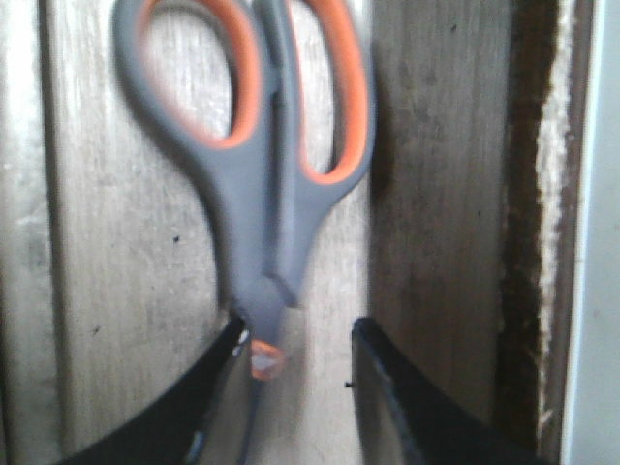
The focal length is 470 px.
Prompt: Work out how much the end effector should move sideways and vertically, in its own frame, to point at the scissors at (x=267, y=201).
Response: You'd move 14 mm left and 26 mm up.

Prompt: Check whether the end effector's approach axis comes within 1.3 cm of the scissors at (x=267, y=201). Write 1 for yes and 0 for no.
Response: 0

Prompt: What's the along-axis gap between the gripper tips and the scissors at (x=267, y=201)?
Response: About 42 mm, forward only.

